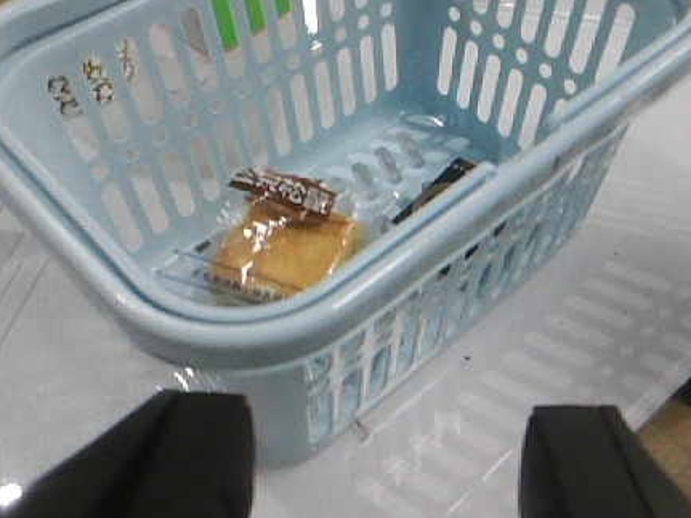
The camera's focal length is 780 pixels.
For the log: distance between the spot at pixel x=603, y=291 and the spot at pixel x=375, y=438?
Options: 17.1 cm | 62.3 cm | 9.0 cm | 32.7 cm
Answer: 17.1 cm
Depth to the spot at pixel x=375, y=438, please.
Options: 43.1 cm | 93.8 cm | 19.8 cm | 204.0 cm
Answer: 43.1 cm
Given 80 cm, is the spot at pixel x=8, y=254 nearer the camera than that?
Options: No | Yes
Answer: Yes
between the spot at pixel x=196, y=61 and the spot at pixel x=650, y=486 which is further from camera
Options: the spot at pixel x=650, y=486 | the spot at pixel x=196, y=61
Answer: the spot at pixel x=196, y=61
Which of the spot at pixel x=116, y=48 and the spot at pixel x=603, y=291 is at the greater distance from the camera?
Options: the spot at pixel x=603, y=291 | the spot at pixel x=116, y=48
Answer: the spot at pixel x=603, y=291
